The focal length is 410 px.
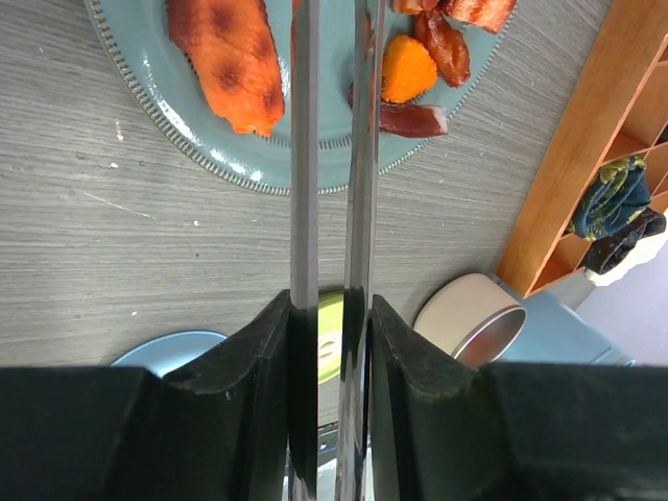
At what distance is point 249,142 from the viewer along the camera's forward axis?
20.4 centimetres

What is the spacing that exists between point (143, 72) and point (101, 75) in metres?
0.026

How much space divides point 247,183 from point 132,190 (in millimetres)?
58

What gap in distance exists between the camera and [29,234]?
0.637ft

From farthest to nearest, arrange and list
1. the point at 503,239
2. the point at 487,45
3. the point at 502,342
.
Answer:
the point at 502,342 > the point at 503,239 > the point at 487,45

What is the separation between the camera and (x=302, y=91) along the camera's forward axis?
10.3 cm

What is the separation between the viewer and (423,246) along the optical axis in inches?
14.93

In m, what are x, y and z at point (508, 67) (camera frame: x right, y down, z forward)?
(0.125, -0.133, 0.291)

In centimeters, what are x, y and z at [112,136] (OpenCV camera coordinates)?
(-10.2, -5.3, 18.6)

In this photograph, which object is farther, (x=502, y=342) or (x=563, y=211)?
(x=502, y=342)

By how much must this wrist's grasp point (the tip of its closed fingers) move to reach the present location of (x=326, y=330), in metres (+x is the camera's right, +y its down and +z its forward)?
(-0.005, 0.051, 0.207)

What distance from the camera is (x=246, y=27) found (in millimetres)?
162

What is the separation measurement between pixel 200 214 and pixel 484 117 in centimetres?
22.1

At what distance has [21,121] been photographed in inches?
6.51

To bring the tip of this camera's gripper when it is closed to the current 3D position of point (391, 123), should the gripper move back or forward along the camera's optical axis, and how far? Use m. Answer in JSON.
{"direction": "forward", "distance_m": 0.084}

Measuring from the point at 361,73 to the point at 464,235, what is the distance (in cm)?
31.9

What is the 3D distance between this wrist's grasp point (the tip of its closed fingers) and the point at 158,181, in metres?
0.120

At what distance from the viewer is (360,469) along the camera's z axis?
11.2cm

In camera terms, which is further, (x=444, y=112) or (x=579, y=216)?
(x=579, y=216)

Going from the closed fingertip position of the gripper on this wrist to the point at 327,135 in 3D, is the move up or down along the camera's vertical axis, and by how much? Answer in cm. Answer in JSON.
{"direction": "up", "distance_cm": 8.3}

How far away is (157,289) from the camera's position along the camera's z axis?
25.3cm

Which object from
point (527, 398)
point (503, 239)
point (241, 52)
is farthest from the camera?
point (503, 239)

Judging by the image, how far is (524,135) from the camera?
353 millimetres

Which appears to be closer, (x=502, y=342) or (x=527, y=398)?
(x=527, y=398)

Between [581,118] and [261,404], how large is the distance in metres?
0.381

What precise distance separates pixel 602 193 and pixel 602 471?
0.466 meters

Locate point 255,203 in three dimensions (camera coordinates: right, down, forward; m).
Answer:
(-0.049, -0.030, 0.251)
